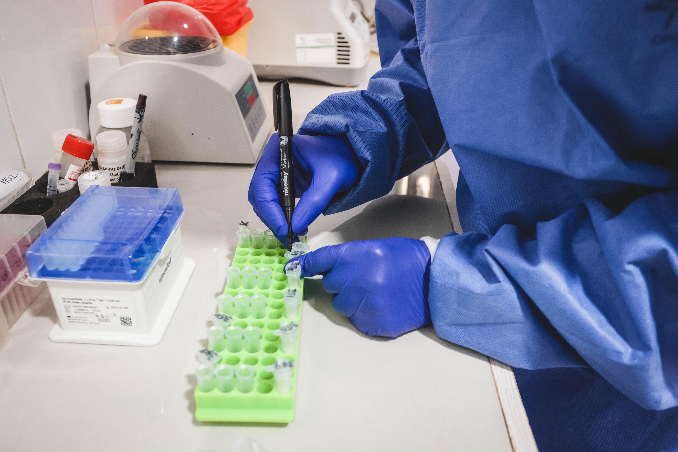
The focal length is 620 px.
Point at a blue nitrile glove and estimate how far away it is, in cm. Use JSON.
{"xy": [375, 283], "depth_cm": 45.9}
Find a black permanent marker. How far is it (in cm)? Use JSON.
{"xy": [284, 152], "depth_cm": 51.0}
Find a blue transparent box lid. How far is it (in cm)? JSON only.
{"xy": [107, 234], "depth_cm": 43.6}
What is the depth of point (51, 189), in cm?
52.5
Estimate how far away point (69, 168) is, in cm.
53.8
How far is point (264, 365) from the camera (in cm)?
40.2
